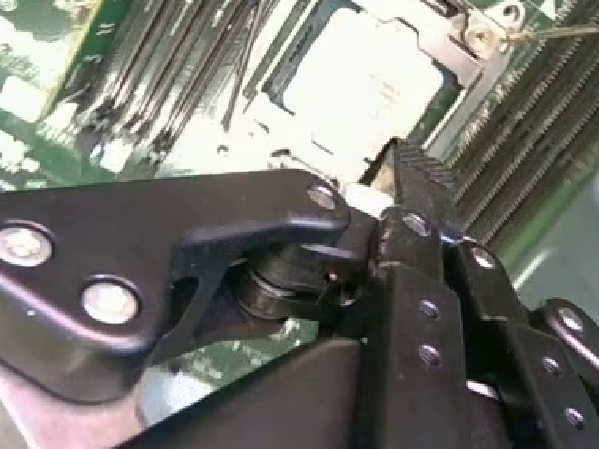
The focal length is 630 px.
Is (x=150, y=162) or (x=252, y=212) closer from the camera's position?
(x=252, y=212)

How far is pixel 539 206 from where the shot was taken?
0.232m

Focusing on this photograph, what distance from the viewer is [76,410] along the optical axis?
72 mm

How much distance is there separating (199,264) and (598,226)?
0.554ft

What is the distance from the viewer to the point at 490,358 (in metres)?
0.101

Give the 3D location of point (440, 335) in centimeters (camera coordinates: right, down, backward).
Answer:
(2.1, 1.6, -9.0)

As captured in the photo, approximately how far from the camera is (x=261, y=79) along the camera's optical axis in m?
0.215

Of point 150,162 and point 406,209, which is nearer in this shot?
point 406,209

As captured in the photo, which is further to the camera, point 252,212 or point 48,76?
point 48,76

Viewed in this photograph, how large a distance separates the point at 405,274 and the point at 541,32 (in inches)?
5.62

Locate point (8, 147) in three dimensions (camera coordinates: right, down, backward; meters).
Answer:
(-0.103, -0.027, -0.234)

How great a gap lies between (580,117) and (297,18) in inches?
4.19

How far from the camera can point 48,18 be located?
0.701ft

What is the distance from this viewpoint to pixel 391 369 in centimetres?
7.9

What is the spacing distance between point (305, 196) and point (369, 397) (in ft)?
0.152

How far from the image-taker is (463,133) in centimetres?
22.1

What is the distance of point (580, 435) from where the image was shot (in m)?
0.081

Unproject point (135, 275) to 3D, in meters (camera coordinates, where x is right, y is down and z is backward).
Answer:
(-0.020, 0.006, -0.078)

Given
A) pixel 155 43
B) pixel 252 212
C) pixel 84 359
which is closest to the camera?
pixel 84 359

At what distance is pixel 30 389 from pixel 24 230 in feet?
0.061

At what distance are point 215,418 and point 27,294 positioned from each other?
0.079 ft

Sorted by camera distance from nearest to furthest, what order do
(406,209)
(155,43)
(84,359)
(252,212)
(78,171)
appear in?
(84,359)
(252,212)
(406,209)
(155,43)
(78,171)

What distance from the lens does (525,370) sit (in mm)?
91
